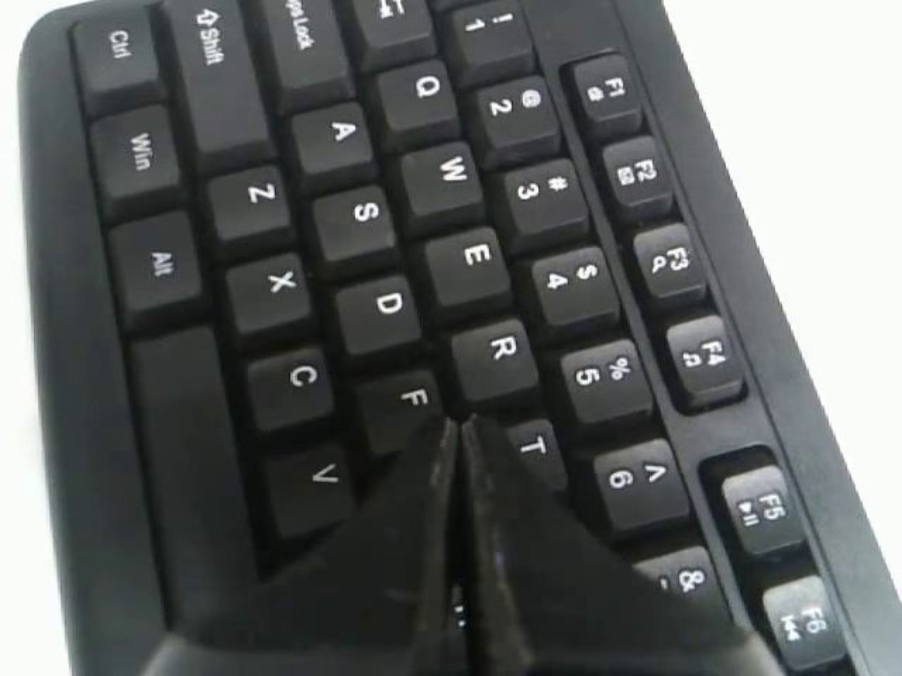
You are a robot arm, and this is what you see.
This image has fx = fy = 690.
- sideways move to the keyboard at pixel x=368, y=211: left: 0.7 inches
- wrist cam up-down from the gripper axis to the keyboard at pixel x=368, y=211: up: 1.8 inches
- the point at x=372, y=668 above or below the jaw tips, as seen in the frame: below
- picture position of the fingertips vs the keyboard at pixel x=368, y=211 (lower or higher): lower
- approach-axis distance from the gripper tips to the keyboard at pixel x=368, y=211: 1.2 inches
